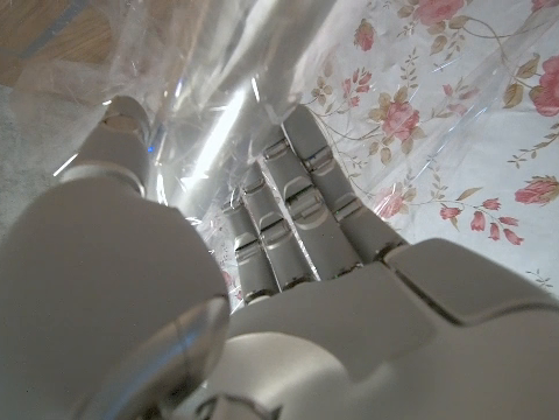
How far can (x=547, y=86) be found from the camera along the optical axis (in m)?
0.371

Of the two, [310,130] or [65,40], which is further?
[65,40]

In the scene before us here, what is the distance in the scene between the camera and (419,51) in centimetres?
43.9

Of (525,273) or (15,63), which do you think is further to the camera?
(15,63)

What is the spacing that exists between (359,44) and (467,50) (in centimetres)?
16.4

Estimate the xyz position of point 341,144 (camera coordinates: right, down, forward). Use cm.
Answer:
(12.0, -11.7, 51.7)

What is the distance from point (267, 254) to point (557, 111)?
1.526ft

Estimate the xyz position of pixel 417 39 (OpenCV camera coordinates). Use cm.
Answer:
(22.0, -25.2, 43.9)

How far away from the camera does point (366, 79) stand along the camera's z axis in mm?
482

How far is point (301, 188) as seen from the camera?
112 millimetres

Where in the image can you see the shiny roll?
(193, 130)

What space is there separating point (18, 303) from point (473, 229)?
514mm

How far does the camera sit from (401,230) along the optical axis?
47.1 centimetres

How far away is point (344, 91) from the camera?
50.5cm

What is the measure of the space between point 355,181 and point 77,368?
19.92 inches

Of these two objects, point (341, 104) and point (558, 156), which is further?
point (341, 104)

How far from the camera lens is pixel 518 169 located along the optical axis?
39.1 centimetres

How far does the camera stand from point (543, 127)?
1.232 ft
